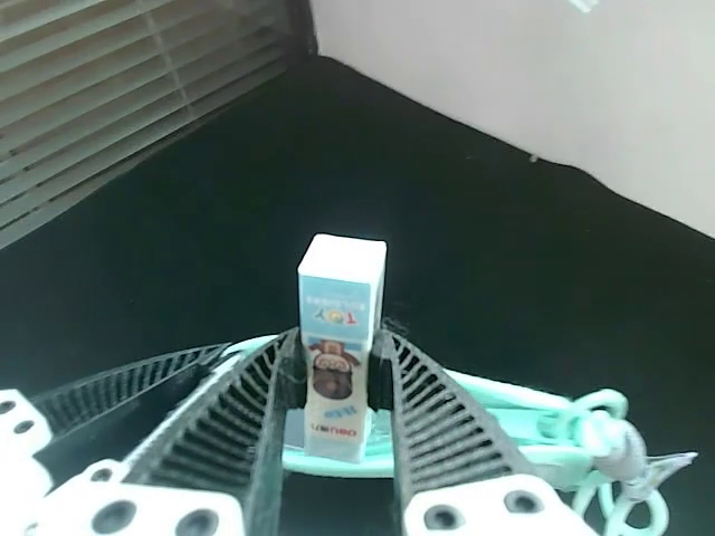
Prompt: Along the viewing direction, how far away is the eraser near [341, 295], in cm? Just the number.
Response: 12.1

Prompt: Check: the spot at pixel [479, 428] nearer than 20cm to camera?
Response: Yes

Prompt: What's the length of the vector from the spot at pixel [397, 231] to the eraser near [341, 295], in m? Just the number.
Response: 0.334

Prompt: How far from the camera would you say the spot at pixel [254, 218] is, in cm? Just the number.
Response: 49.4

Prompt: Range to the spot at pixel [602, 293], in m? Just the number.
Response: 0.387

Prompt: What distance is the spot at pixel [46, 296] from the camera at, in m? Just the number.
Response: 0.468

